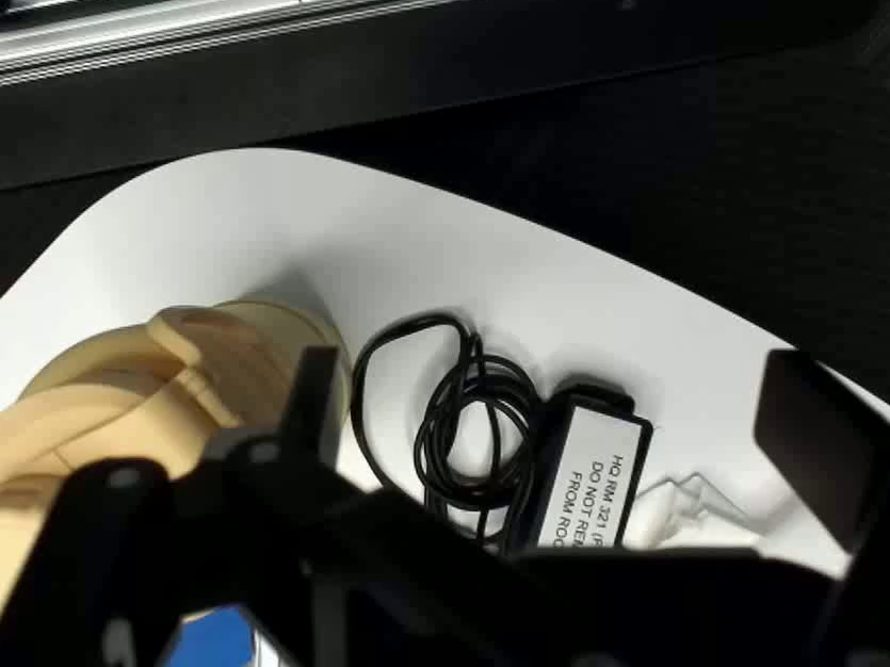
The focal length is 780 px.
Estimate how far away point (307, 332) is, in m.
0.37
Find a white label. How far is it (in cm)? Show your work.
Location: (588, 494)
Edges: (556, 475), (628, 494)
Apparent span = sqrt((628 - 556)^2 + (494 - 475)^2) = 74 px
Actual span: about 4.0 cm
Depth = focal length * actual span / apparent span = 780 * 4.0 / 74 = 42.2 cm
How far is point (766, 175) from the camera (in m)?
0.91
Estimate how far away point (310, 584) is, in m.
0.10
